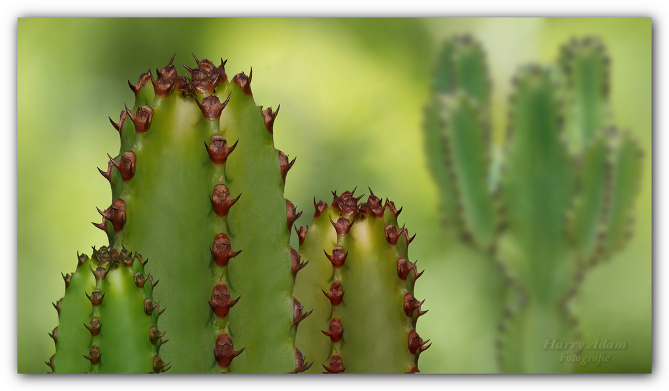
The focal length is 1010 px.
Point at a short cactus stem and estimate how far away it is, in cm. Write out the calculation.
Position in the image: (354, 288)
Edge pixels: (347, 191), (367, 371)
Apparent size = √((367 - 347)² + (371 - 191)²) = 181 px
Actual size ≈ 6.5 cm
Distance from the camera = focal length · actual size / apparent size = 1010 · 6.5 / 181 = 36.3 cm
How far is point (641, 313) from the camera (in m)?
0.473
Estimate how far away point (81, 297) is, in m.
0.327
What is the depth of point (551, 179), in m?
0.502
